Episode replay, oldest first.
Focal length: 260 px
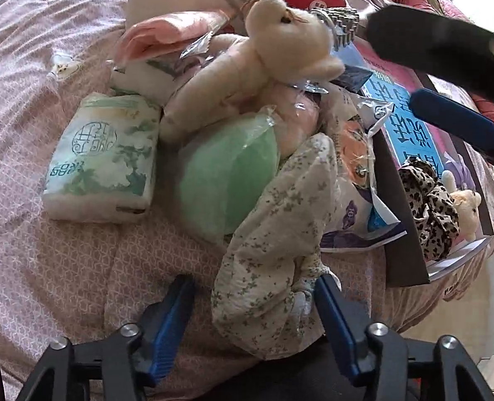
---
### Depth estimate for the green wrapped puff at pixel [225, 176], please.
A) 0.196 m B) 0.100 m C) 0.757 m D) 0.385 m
B) 0.100 m

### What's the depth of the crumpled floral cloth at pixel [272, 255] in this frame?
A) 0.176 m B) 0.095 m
B) 0.095 m

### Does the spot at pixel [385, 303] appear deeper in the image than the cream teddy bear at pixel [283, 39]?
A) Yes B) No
A) Yes

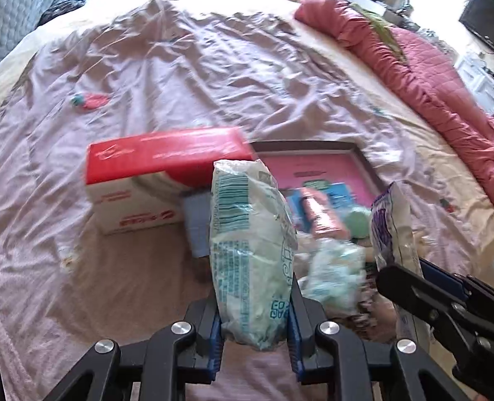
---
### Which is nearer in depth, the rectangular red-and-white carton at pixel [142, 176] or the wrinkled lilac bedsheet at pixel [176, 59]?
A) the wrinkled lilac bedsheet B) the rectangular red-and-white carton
B) the rectangular red-and-white carton

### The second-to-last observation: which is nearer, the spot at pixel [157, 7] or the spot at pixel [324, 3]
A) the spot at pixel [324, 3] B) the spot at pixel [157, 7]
B) the spot at pixel [157, 7]

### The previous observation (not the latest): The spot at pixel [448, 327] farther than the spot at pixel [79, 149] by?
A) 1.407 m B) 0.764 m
B) 0.764 m

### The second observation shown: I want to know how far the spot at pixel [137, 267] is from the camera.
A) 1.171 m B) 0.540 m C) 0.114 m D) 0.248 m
D) 0.248 m

